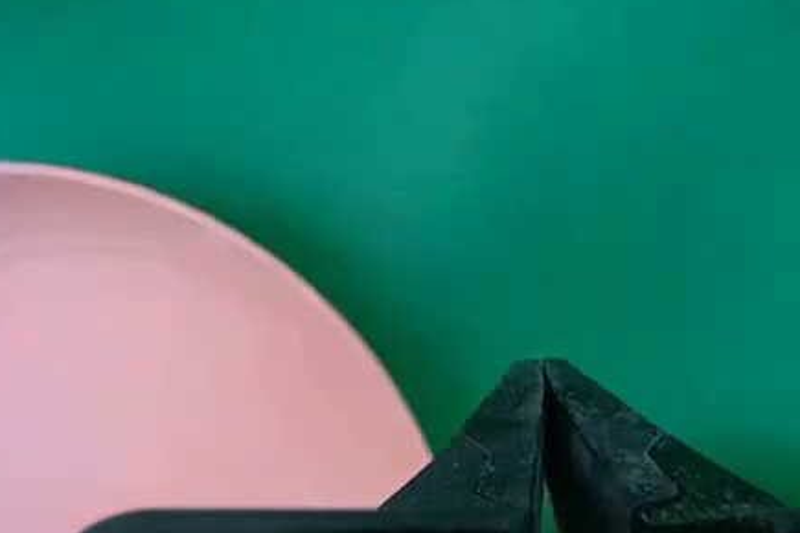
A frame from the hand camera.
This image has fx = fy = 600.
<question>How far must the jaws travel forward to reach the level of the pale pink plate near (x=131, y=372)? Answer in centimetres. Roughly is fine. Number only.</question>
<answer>4</answer>
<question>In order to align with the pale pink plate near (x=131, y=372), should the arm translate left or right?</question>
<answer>left</answer>
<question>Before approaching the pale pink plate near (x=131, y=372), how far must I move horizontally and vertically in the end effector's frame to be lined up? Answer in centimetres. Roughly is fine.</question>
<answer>left 10, then down 2</answer>
